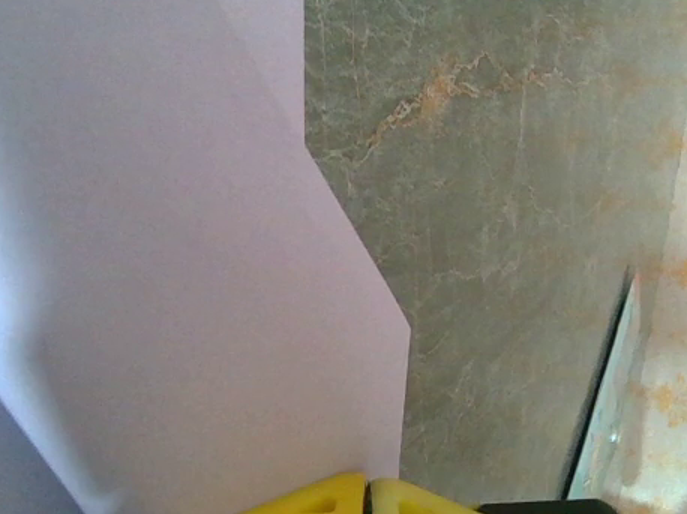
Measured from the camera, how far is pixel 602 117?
0.920 ft

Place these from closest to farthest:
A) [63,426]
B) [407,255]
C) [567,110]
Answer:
[63,426]
[407,255]
[567,110]

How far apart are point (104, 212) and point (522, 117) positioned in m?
0.157

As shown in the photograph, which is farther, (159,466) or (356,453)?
(356,453)

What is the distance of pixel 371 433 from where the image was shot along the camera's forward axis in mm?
90

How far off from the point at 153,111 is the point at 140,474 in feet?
0.133

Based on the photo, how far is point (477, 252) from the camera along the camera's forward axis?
0.173 metres

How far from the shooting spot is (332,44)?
105 millimetres

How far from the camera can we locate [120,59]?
0.205 feet

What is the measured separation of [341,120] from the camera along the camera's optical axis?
11.0cm

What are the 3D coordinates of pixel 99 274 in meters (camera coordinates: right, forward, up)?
(-0.025, 0.062, -0.002)

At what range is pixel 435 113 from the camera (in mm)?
140

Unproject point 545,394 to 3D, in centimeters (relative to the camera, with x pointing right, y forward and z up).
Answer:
(9.3, 26.3, -6.3)

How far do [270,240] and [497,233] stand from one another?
123 mm

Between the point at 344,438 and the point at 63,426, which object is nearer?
the point at 63,426

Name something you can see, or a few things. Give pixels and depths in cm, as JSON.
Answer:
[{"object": "paper", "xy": [164, 233], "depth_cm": 6.7}]

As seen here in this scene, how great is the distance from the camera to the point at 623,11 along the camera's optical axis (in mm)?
288

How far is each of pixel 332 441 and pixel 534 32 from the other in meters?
0.156
